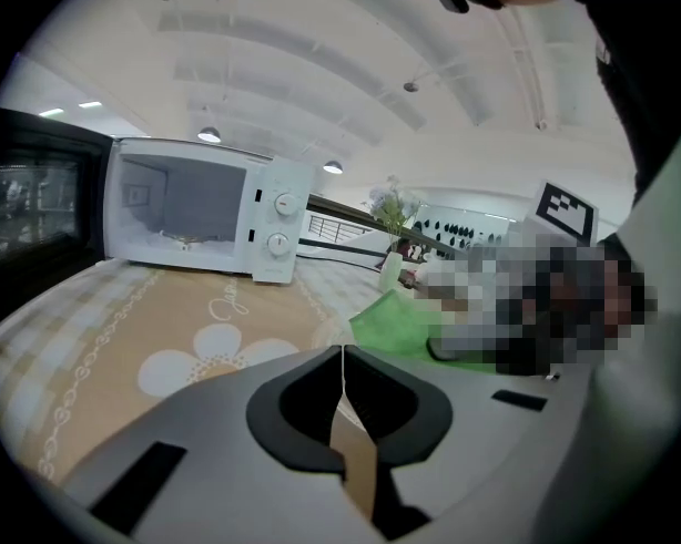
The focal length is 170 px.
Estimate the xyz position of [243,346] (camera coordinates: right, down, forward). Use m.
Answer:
(-0.118, 0.092, 0.180)

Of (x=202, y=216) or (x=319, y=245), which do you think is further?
(x=319, y=245)

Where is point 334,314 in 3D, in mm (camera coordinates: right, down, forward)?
(-12, 81, 315)

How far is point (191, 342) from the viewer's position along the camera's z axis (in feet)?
0.50

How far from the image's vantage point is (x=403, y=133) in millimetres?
3254

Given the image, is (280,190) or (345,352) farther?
(280,190)

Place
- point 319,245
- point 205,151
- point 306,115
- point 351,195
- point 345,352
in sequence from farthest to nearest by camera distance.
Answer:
1. point 351,195
2. point 306,115
3. point 319,245
4. point 205,151
5. point 345,352

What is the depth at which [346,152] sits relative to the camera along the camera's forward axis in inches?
178.56

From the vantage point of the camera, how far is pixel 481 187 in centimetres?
216.9

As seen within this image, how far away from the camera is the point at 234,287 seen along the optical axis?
0.30m

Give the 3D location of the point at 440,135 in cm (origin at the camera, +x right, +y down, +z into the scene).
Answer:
(210.5, -284.1, 259.0)

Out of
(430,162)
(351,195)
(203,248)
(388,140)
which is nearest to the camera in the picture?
(203,248)

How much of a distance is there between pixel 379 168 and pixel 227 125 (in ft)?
14.91

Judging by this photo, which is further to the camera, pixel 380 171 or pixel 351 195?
pixel 351 195

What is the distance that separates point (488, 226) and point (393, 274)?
4764mm

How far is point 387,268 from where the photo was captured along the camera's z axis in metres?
0.48

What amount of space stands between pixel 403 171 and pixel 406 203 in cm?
398.5

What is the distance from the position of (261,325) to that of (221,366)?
0.09m

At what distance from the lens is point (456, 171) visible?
2492mm

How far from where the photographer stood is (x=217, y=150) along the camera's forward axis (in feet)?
0.71

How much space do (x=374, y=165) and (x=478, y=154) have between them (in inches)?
107.57

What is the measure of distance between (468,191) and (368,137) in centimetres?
294.0

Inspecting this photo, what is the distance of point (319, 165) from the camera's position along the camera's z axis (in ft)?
17.79
